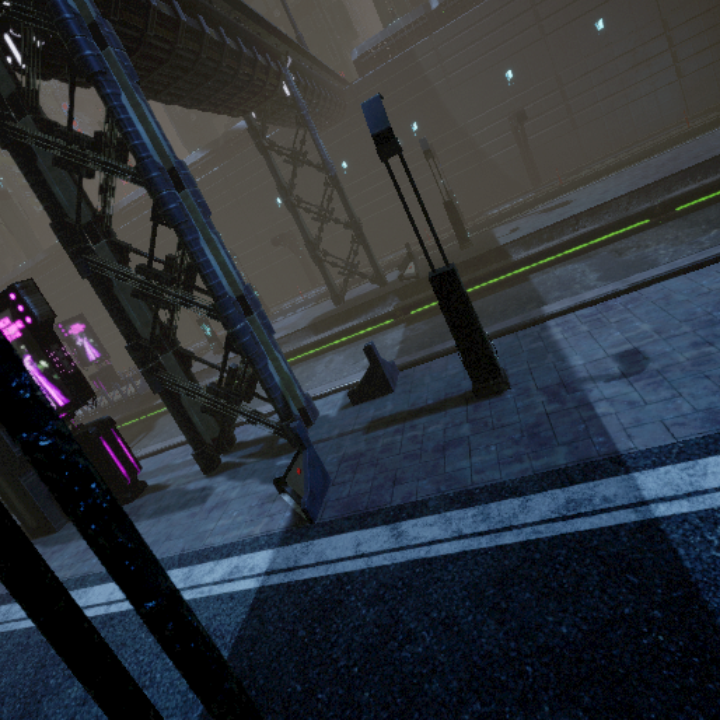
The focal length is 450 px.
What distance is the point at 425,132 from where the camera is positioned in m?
31.0

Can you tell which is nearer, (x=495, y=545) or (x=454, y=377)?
(x=495, y=545)

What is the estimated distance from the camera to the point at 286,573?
21.6 ft

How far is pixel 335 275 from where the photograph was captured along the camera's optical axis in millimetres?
36732

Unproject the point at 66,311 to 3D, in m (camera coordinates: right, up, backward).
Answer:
(-29.68, 4.93, -43.12)

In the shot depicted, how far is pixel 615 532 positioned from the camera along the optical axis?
4980 millimetres

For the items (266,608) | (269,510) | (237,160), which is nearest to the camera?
(266,608)

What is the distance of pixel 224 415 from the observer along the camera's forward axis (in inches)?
401

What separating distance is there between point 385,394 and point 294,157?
15016 mm

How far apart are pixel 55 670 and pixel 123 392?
22872 mm

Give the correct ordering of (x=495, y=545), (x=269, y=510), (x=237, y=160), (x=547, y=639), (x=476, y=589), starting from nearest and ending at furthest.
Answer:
(x=547, y=639) → (x=476, y=589) → (x=495, y=545) → (x=269, y=510) → (x=237, y=160)

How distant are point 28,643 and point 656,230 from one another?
20165mm

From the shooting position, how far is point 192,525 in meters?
9.06

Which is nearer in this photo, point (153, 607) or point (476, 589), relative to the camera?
point (153, 607)

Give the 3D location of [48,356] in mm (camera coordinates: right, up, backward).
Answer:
(-7478, 98, -10280)

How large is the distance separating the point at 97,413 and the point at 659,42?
41.2 metres

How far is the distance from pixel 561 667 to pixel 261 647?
338cm

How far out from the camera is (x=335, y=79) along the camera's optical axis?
91.9ft

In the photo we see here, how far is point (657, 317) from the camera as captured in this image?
8439 millimetres

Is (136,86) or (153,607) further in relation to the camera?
(136,86)

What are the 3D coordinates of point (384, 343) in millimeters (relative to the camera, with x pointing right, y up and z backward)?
(930, 696, -17931)

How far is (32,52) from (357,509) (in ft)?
37.3

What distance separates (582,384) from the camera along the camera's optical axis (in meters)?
7.60
